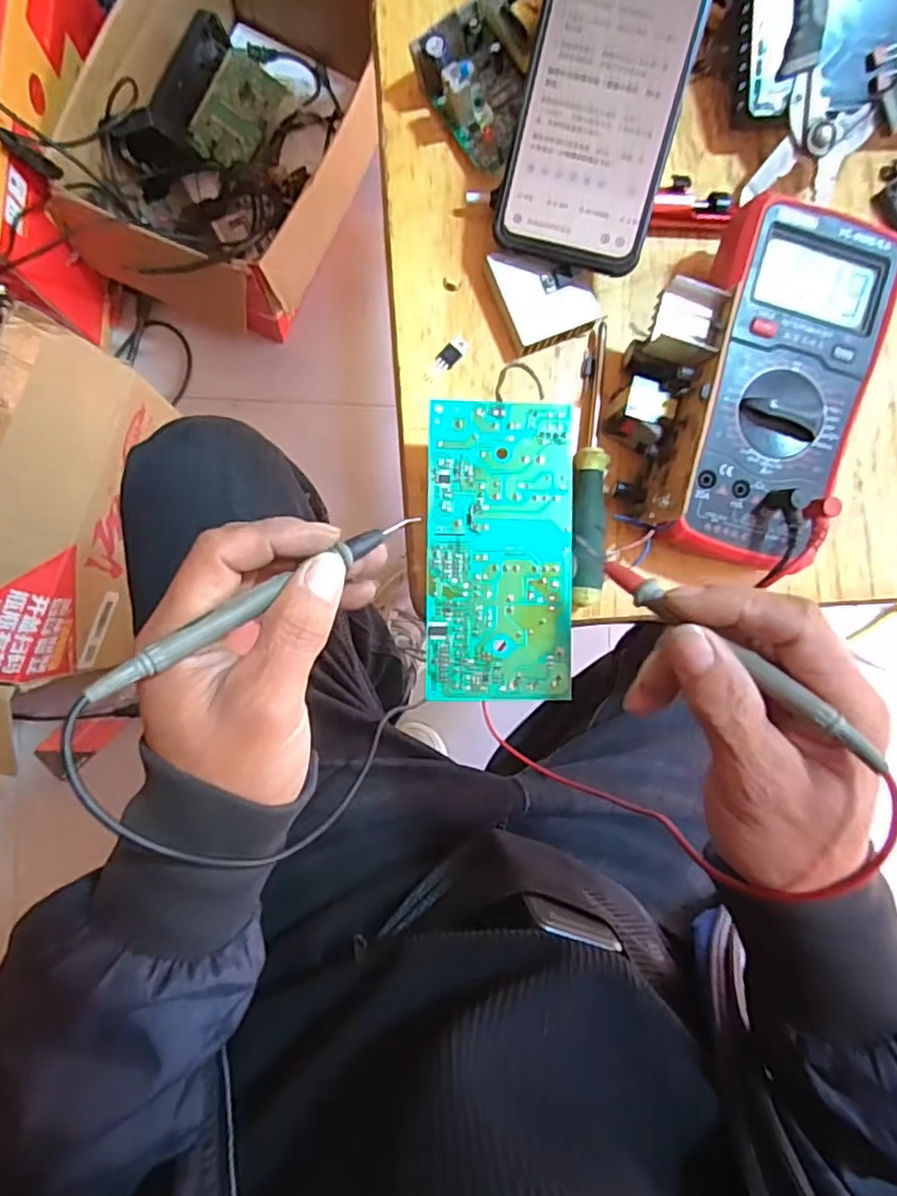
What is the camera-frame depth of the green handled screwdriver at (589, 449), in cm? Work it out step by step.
Edges: (596, 325), (586, 608)
Real size across the line of sight ~ 15.4 cm
Size in pixels = sqrt((596 - 586)**2 + (608 - 325)**2) = 283 px
Focal length ~ 650 px
Distance from the camera = focal length * real size / size in pixels = 650 * 15.4 / 283 = 35.4 cm
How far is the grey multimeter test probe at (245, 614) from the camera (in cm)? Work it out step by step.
Edges: (89, 702), (407, 519)
Real size across the line of sight ~ 14.5 cm
Size in pixels = sqrt((407 - 89)**2 + (702 - 519)**2) = 367 px
Distance from the camera = focal length * real size / size in pixels = 650 * 14.5 / 367 = 25.7 cm
